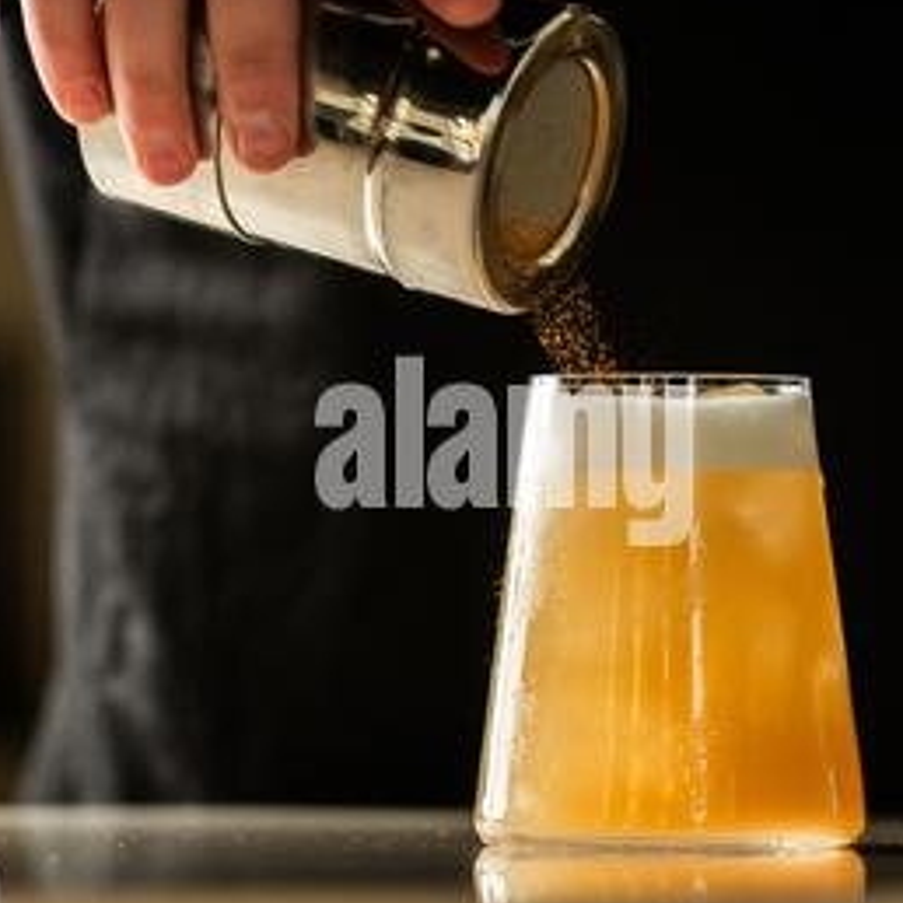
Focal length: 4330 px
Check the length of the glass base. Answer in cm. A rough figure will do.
Approximately 9 cm.
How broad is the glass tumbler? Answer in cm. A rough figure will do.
Approximately 8 cm.
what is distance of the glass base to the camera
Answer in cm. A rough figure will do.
Approximately 97 cm.
